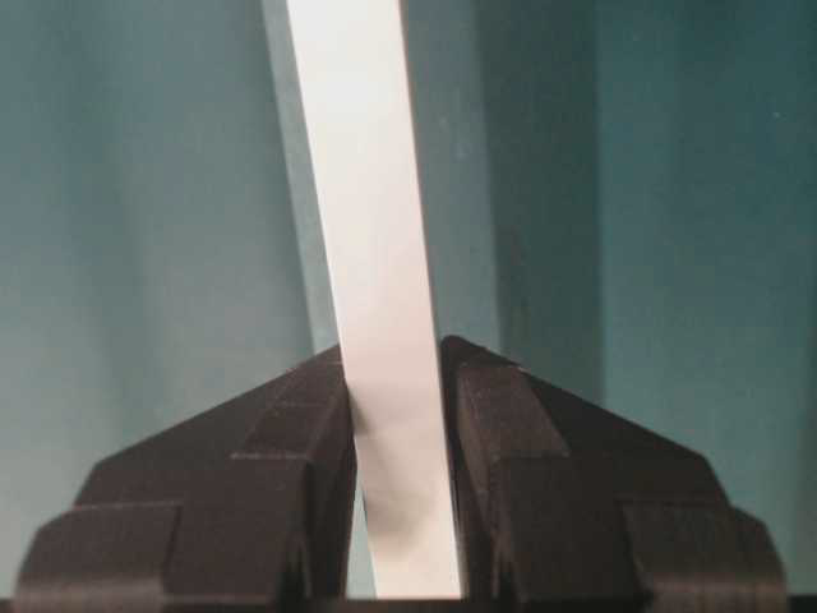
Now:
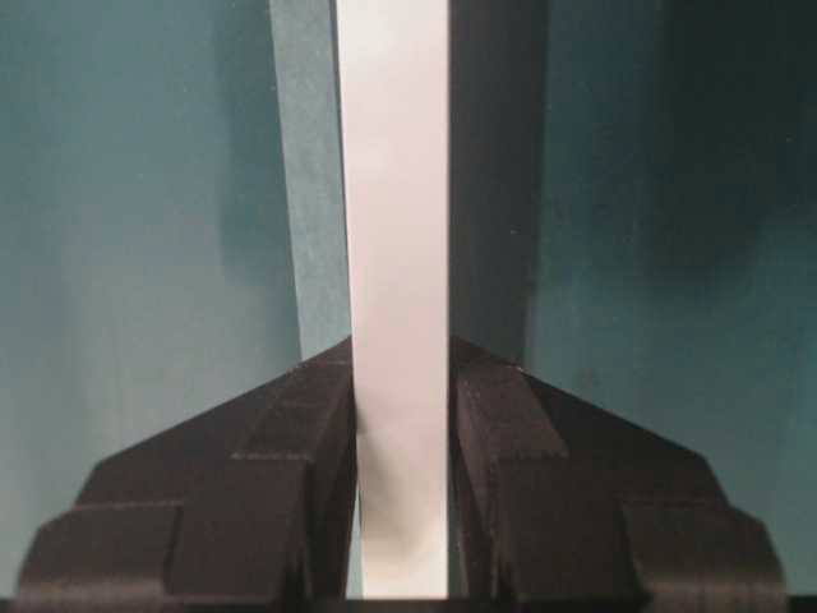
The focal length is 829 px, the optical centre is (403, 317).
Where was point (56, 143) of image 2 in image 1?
[104, 35]
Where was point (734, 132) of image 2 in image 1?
out of view
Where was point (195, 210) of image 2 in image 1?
[206, 80]
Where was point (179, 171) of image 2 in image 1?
[193, 51]
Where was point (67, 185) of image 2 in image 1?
[112, 66]
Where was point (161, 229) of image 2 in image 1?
[182, 96]
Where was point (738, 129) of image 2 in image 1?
out of view
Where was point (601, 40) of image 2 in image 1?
out of view
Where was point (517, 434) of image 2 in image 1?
on the gripper
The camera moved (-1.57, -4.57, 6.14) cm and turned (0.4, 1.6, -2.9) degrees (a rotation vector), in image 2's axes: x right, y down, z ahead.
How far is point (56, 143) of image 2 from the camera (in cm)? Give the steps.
In image 1: (104, 35)
Lens distortion: small
Corrected for the turn = (104, 35) rotated by (-0.4, -1.6, 2.9) degrees = (93, 23)
Disparity in y = 23 − 143 = -120 px
Pixels from centre = 23 − 317 = -294 px
Depth = (focal length × move down − pixels from centre × move ahead) ÷ disparity = (829 × (-4.57) − (-294) × 6.14) ÷ (-120) = (-3788.53 − (-1805.16)) ÷ (-120) = -1983.37 ÷ (-120) = 16.5 cm
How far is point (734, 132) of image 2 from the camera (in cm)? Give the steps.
In image 1: out of view, so can't triangulate
Depth by eye ≈ 15.9 cm
